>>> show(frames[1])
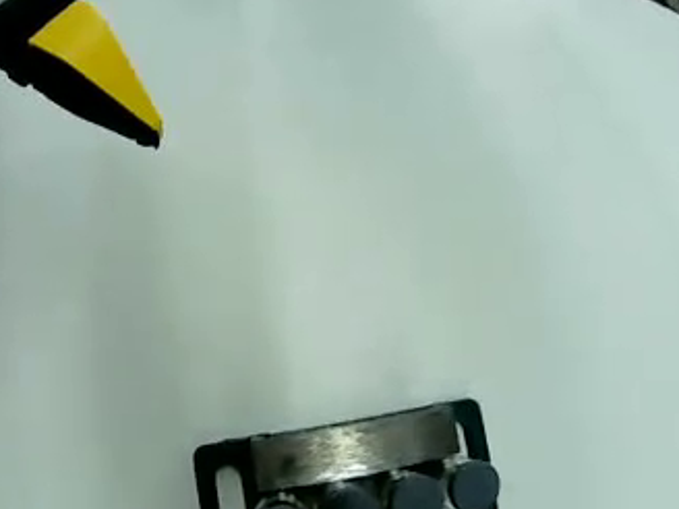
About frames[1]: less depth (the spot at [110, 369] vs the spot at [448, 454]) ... spot at [448, 454]
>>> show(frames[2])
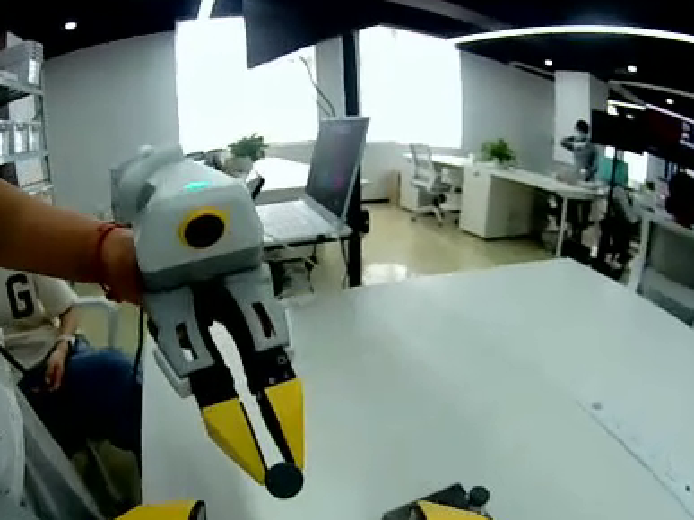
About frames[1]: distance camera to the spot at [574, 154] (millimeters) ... 296
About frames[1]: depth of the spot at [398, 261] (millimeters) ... 235
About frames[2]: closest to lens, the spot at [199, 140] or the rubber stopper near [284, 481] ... rubber stopper near [284, 481]
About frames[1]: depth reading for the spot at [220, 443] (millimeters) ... 180
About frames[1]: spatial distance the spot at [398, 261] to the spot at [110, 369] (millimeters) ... 160
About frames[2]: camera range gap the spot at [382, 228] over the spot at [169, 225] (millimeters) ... 3849
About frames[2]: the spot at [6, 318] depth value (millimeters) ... 657
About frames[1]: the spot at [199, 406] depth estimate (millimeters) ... 190
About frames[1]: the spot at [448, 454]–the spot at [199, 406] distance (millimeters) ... 115
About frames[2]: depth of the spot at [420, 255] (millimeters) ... 3271
